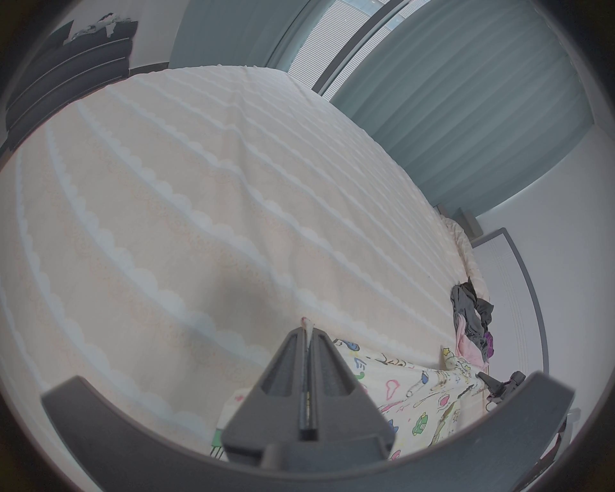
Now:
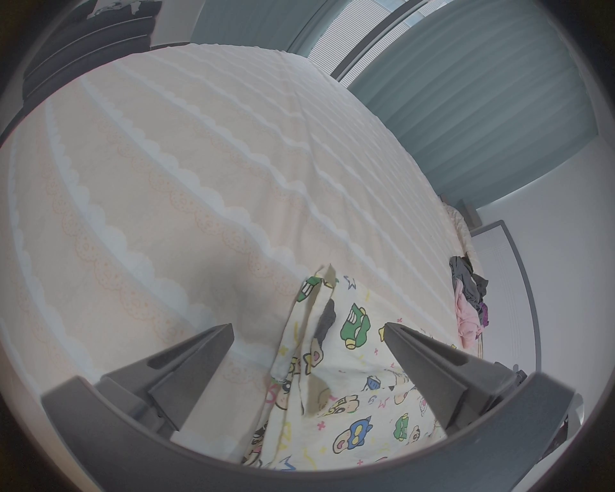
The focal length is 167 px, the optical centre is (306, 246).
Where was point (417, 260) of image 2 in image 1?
[407, 330]
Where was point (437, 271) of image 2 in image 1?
[434, 323]
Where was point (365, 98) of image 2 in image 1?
[351, 109]
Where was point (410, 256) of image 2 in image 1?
[396, 331]
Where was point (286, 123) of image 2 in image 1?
[207, 182]
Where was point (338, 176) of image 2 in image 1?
[284, 256]
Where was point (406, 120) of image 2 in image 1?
[397, 130]
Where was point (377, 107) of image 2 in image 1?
[365, 118]
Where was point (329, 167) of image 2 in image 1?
[269, 243]
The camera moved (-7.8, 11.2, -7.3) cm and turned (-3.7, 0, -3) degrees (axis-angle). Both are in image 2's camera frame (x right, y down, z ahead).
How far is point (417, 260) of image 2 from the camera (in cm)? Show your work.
In image 1: (407, 330)
Lens distortion: too large to triangulate
Depth by eye ≈ 33.8 cm
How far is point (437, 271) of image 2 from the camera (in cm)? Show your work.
In image 1: (434, 323)
Lens distortion: too large to triangulate
Depth by eye ≈ 41.1 cm
